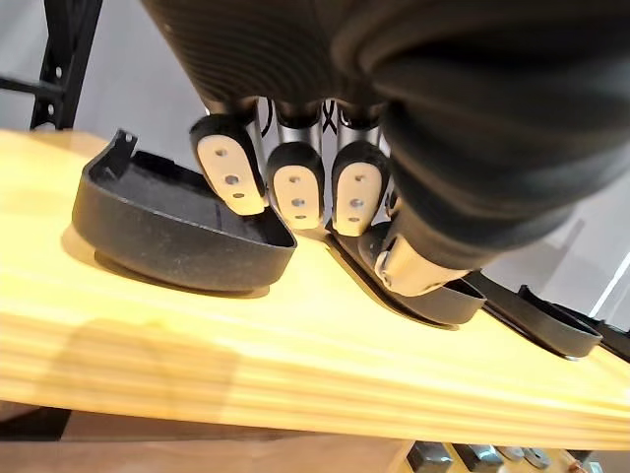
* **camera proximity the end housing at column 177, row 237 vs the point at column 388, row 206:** the point at column 388, row 206
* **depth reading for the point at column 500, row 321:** 43.7 centimetres
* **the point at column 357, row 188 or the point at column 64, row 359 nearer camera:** the point at column 357, row 188
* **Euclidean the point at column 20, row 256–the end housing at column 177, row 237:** 7.6 centimetres
